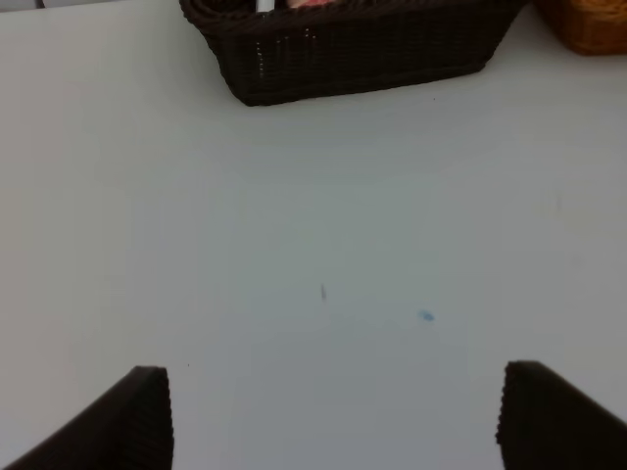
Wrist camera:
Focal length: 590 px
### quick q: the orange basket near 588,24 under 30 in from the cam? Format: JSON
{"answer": true}

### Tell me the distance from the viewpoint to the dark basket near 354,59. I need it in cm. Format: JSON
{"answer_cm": 50.4}

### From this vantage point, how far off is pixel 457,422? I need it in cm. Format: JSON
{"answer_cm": 36.9}

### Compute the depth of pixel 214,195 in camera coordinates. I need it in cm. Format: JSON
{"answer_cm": 47.8}

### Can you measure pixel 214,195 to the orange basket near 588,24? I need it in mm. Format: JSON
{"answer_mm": 365}

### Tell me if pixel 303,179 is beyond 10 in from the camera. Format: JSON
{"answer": true}

